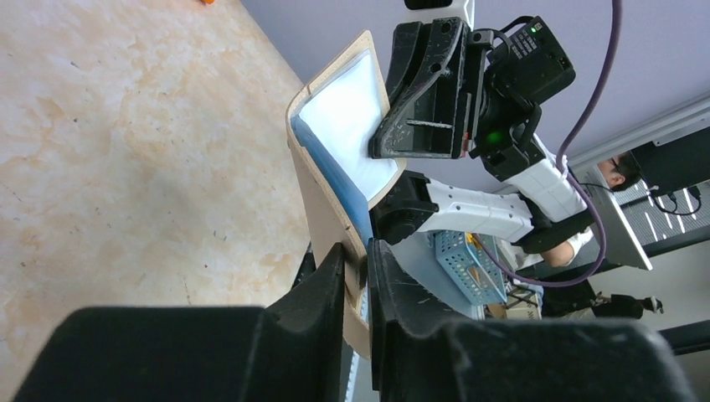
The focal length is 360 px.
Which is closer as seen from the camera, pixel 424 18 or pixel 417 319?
pixel 417 319

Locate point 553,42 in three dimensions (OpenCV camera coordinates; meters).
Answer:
(0.160, -0.132, 0.298)

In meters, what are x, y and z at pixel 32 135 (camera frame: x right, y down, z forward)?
(-0.247, -0.049, 0.268)

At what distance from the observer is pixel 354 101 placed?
20.4 cm

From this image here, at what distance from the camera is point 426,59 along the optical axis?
257mm

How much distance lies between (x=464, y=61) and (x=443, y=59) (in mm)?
32

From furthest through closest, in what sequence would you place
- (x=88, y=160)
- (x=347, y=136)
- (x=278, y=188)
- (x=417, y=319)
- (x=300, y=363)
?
(x=278, y=188)
(x=88, y=160)
(x=347, y=136)
(x=417, y=319)
(x=300, y=363)

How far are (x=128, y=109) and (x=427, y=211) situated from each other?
34.9 centimetres

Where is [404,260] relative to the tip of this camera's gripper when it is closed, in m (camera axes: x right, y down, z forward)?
(0.085, 0.096, 0.558)

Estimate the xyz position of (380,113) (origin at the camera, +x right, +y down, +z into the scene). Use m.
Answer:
(0.012, -0.055, 0.229)

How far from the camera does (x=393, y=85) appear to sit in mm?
259

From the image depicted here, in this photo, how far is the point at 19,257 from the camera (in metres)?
0.232

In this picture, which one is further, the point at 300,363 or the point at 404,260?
the point at 404,260

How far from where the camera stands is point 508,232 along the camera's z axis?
55.7 cm

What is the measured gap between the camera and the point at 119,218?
0.295 meters

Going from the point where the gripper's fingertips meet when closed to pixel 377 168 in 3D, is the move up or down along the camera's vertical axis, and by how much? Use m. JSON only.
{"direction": "up", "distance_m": 0.040}

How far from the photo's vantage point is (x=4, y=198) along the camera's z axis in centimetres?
23.9

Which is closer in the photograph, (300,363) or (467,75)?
(300,363)

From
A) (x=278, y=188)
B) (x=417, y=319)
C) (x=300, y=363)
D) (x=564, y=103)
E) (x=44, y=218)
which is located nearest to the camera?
(x=300, y=363)

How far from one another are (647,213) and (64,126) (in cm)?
529.9

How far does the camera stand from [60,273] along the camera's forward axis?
0.807 feet

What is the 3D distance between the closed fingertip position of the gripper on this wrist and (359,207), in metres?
0.017

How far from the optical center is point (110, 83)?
342 millimetres

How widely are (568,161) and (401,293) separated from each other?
0.806 metres

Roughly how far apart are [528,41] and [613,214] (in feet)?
2.647

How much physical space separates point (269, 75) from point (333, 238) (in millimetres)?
513

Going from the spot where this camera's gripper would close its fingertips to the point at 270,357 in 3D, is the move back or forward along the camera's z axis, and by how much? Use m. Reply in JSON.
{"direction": "back", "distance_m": 0.111}
